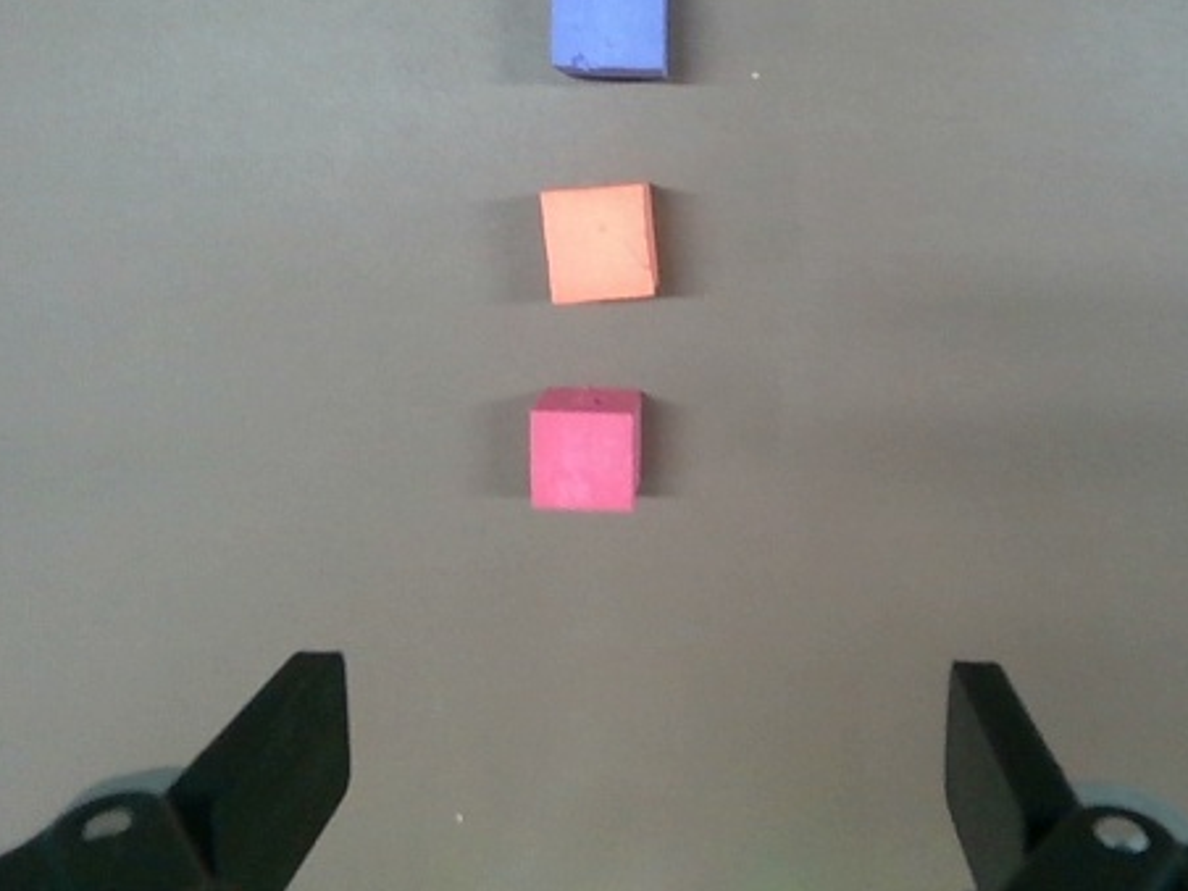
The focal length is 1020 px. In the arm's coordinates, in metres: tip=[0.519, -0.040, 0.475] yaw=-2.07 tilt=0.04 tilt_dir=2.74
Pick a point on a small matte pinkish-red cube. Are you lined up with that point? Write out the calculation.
Small matte pinkish-red cube: pixel (584, 429)
Spot straight below the gripper: (694, 339)
Error right in the image ≈ -0.063 m
Error up in the image ≈ -0.043 m
Image right, in the arm's axes = (cos(yaw), sin(yaw)) = (cos(-2.07), sin(-2.07)) = (-0.479, -0.878)
Image up, in the arm's axes = (-sin(yaw), cos(yaw)) = (0.878, -0.479)
Move = error right × image right + error up × image up = -0.063 × (-0.479, -0.878) + (-0.043) × (0.878, -0.479) = (-0.008, 0.076) m
New position = tip + move = (0.519, -0.040) + (-0.008, 0.076) = (0.511, 0.036) m
Distance to move = √((-0.008)² + 0.076²) = 0.076 m
Lined up (within 0.02 m)? 0.076 ≥ 0.02, so no
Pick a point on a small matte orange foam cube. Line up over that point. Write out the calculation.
Small matte orange foam cube: pixel (603, 243)
Spot straight below the gripper: (694, 339)
Error right in the image ≈ -0.048 m
Error up in the image ≈ 0.064 m
Image right, in the arm's axes = (cos(yaw), sin(yaw)) = (cos(-2.07), sin(-2.07)) = (-0.479, -0.878)
Image up, in the arm's axes = (-sin(yaw), cos(yaw)) = (0.878, -0.479)
Move = error right × image right + error up × image up = -0.048 × (-0.479, -0.878) + 0.064 × (0.878, -0.479) = (0.079, 0.011) m
New position = tip + move = (0.519, -0.040) + (0.079, 0.011) = (0.598, -0.029) m
Distance to move = √(0.079² + 0.011²) = 0.080 m
Lined up before the move (within 0.02 m)? 0.080 ≥ 0.02, so no
